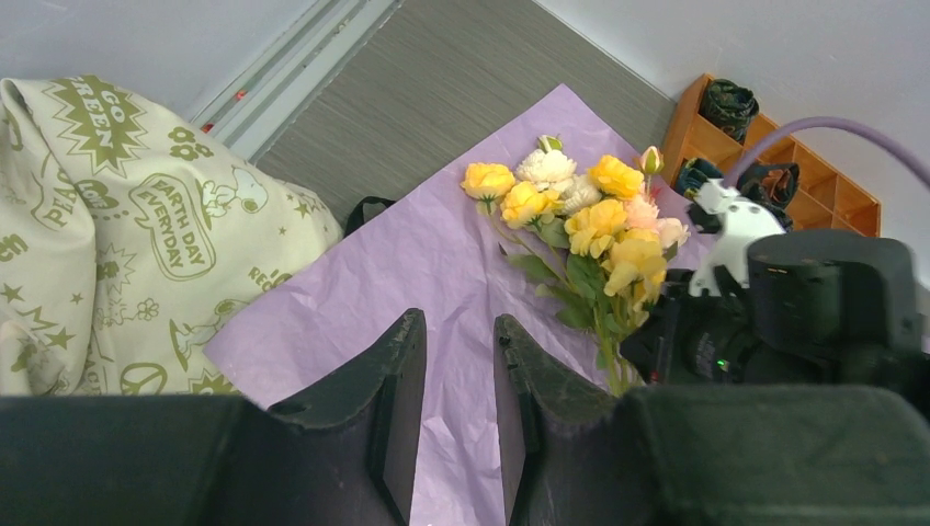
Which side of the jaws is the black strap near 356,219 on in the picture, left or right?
Left.
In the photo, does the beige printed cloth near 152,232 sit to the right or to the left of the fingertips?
Left.
